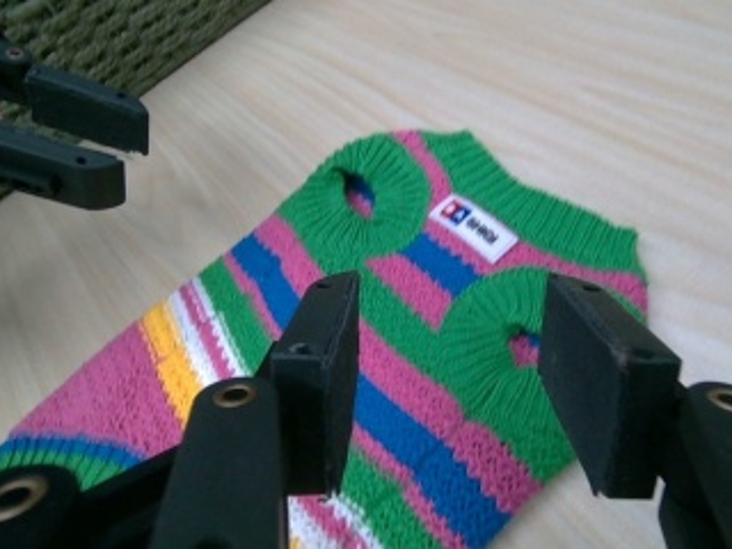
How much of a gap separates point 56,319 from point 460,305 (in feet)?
0.679

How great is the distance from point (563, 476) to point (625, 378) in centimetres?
9.9

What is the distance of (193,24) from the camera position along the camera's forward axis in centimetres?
34.1

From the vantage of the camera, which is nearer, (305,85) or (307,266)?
(307,266)

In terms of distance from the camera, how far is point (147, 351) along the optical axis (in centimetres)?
21.9

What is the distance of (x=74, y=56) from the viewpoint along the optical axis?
31.3 cm

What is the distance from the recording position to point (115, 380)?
215 millimetres

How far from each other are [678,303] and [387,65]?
200 mm

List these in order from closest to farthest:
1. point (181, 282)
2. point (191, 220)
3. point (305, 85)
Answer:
point (181, 282)
point (191, 220)
point (305, 85)

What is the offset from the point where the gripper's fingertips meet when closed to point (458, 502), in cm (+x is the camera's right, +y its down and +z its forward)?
(1.0, 6.1, 3.4)

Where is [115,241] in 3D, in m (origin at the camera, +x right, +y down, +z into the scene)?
(-0.135, -0.018, 0.278)

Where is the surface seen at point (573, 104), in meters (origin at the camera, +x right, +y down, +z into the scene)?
(0.097, -0.079, 0.224)

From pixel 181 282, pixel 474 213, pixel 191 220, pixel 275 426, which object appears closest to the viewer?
pixel 275 426

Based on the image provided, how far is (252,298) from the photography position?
0.702 ft

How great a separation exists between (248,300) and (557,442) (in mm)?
133

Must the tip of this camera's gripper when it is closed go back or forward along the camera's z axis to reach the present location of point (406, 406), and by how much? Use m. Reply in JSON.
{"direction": "forward", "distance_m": 0.054}

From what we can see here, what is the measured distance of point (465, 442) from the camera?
0.152 m

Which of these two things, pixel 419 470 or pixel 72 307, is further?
pixel 72 307

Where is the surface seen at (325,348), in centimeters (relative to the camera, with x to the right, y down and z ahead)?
(-0.6, 1.1, 7.3)

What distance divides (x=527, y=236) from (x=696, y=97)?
0.341ft

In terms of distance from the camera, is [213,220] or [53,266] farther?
[53,266]

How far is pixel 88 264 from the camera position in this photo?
27.6cm

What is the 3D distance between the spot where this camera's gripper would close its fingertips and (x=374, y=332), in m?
0.078

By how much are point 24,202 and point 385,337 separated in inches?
10.75

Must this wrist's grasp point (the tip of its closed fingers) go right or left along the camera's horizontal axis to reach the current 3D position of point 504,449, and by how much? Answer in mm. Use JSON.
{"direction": "right", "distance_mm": 25}

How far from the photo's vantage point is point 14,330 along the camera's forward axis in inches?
10.52

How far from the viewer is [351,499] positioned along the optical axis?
6.20 inches
